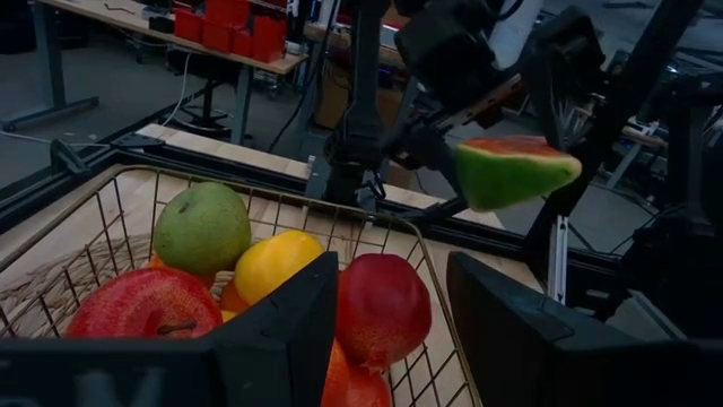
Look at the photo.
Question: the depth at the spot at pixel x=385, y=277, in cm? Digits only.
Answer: 26.6

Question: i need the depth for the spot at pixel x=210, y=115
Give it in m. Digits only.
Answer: 2.775

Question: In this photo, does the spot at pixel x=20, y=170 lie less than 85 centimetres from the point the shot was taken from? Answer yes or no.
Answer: No.

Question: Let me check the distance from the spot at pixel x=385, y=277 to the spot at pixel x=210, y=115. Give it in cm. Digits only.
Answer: 287.3

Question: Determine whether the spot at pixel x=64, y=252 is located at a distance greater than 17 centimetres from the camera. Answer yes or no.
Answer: Yes.

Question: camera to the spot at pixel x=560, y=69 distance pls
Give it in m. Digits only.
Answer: 0.264

